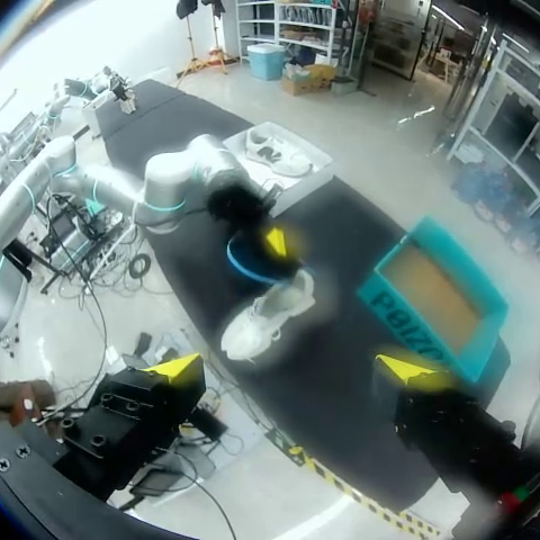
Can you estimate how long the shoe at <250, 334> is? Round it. I'd guess 11 in.
